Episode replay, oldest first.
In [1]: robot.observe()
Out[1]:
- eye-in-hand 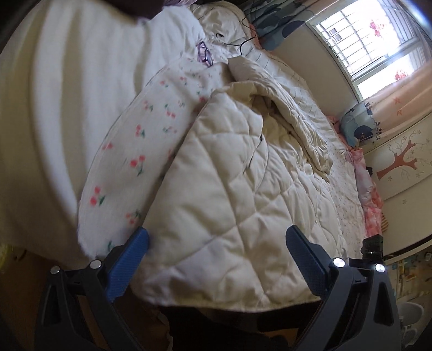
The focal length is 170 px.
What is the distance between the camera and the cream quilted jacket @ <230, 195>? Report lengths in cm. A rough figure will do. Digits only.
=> 15
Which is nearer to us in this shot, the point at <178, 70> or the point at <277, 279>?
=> point at <277, 279>
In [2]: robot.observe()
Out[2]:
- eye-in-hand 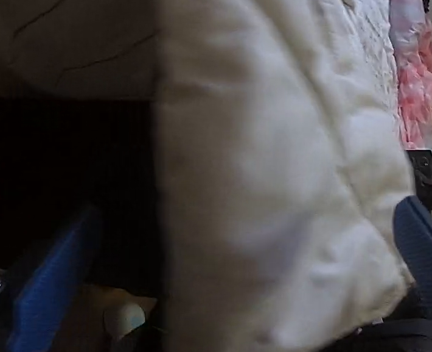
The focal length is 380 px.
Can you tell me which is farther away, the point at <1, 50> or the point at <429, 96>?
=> point at <429, 96>
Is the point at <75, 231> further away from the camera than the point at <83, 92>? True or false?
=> false
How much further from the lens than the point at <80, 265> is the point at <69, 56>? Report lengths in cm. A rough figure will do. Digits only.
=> 10
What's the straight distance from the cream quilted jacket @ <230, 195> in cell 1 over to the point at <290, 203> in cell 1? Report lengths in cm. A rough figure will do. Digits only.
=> 11
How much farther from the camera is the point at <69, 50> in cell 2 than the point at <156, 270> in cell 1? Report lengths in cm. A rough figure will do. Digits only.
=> 9
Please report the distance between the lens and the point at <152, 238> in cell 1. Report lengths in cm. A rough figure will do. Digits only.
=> 11
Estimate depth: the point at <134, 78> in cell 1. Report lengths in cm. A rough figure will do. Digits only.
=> 12
